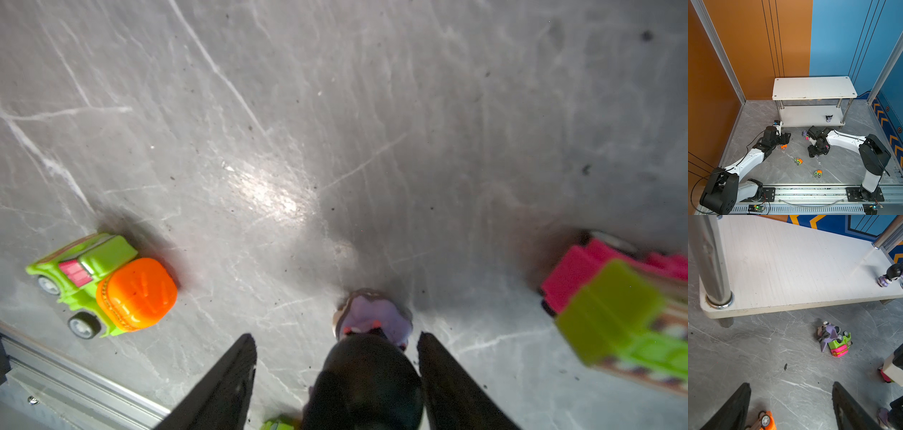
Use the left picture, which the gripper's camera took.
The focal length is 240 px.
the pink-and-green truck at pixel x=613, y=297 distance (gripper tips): 8.4 cm
